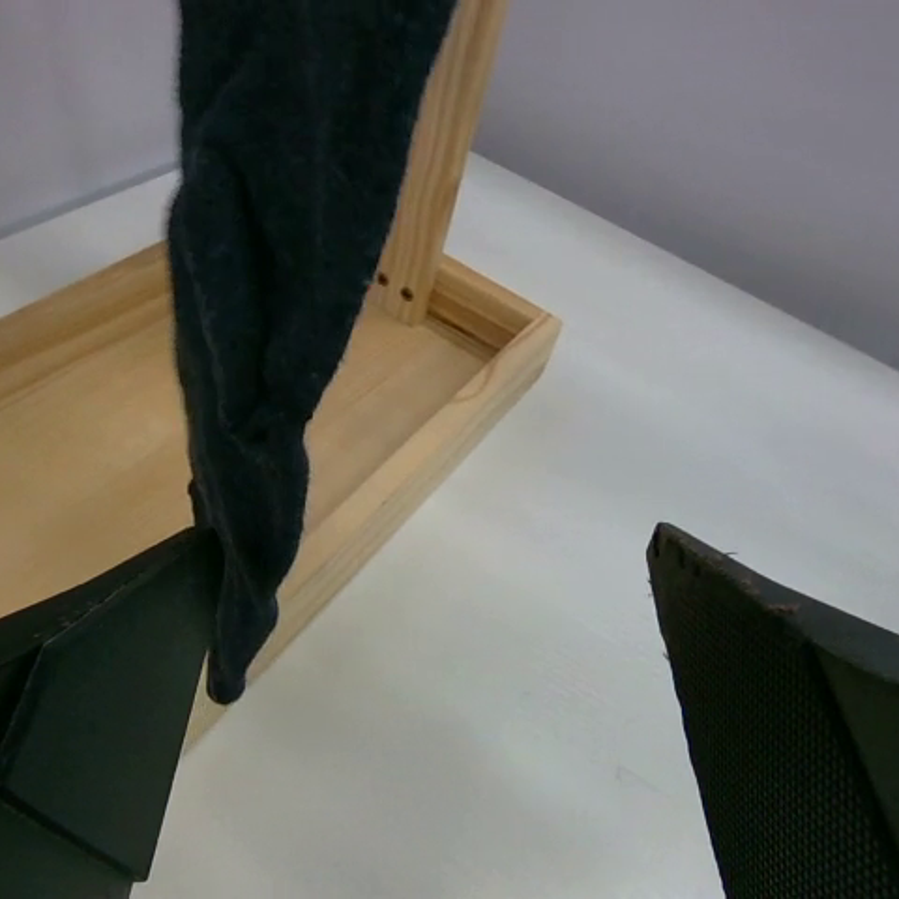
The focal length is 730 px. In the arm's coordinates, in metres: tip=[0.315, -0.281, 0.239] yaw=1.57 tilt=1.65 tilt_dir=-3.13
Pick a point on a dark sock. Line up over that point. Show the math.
Dark sock: at (351, 70)
Going straight down, the gripper lands at: (344, 858)
Error right in the image ≈ -0.023 m
Error up in the image ≈ -0.006 m (measured in the arm's xy plane; from this camera angle, the point appears above the landing spot)
Image right, in the arm's axes = (cos(yaw), sin(yaw)) = (cos(1.57), sin(1.57)) = (0.001, 1.000)
Image up, in the arm's axes = (-sin(yaw), cos(yaw)) = (-1.000, 0.001)
Move = error right × image right + error up × image up = -0.023 × (0.001, 1.000) + (-0.006) × (-1.000, 0.001) = (0.006, -0.023) m
New position = tip + move = (0.315, -0.281) + (0.006, -0.023) = (0.321, -0.304) m
Length of the move = √(0.006² + (-0.023)²) = 0.024 m
Lined up before moving (within 0.02 m)? 0.024 ≥ 0.02, so no
